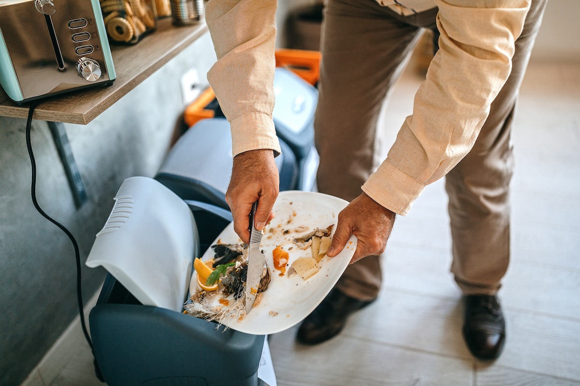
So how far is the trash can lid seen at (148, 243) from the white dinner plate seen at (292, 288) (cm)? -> 24.8
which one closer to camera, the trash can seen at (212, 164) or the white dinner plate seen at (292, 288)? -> white dinner plate
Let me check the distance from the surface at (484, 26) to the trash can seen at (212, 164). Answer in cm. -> 66.1
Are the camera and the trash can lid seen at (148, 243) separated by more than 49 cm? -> Yes
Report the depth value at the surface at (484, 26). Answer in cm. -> 91.1
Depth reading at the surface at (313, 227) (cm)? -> 108.9
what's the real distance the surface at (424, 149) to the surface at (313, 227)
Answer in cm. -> 24.7
